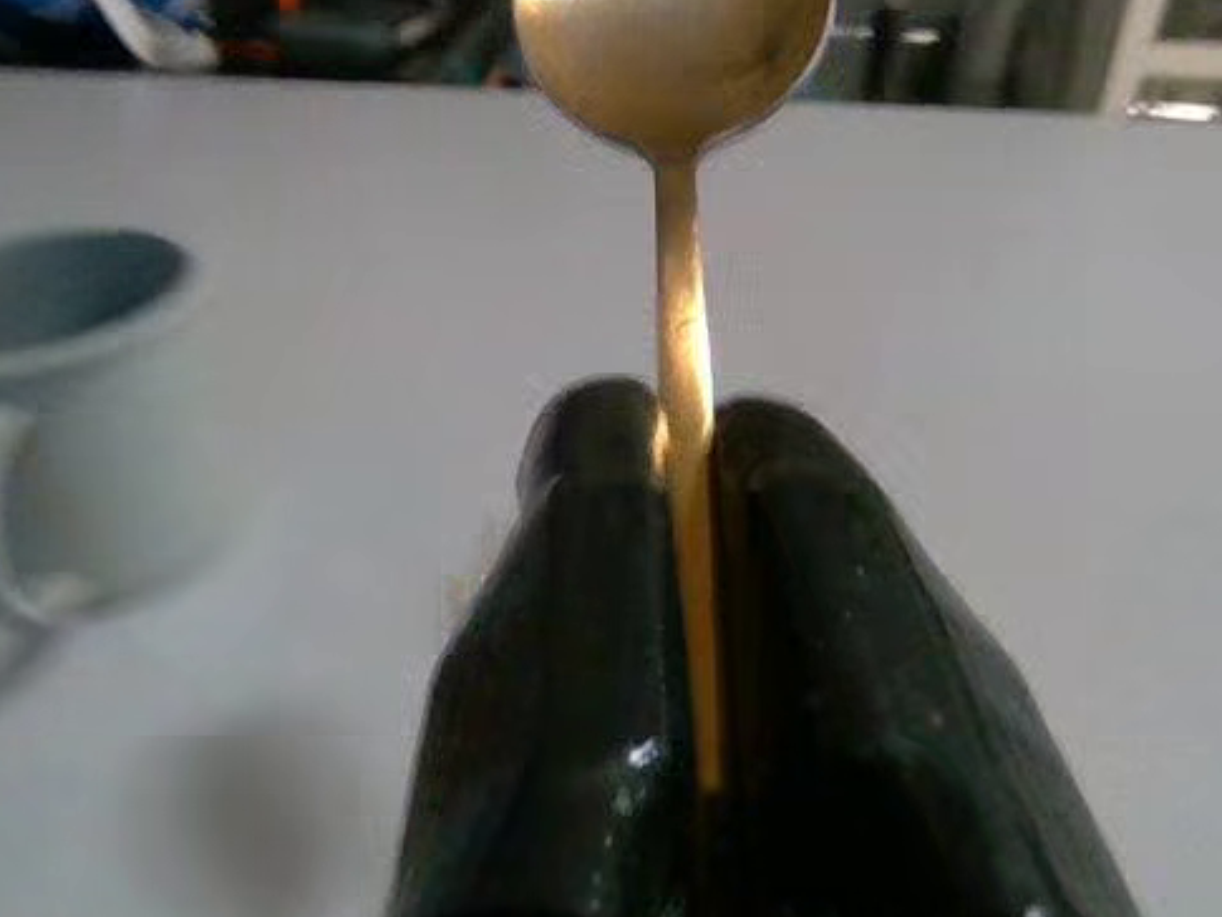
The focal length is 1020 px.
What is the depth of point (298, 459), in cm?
31.9
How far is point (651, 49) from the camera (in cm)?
12.8
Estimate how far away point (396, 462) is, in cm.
31.8
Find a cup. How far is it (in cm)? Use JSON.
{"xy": [39, 371], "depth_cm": 22.2}
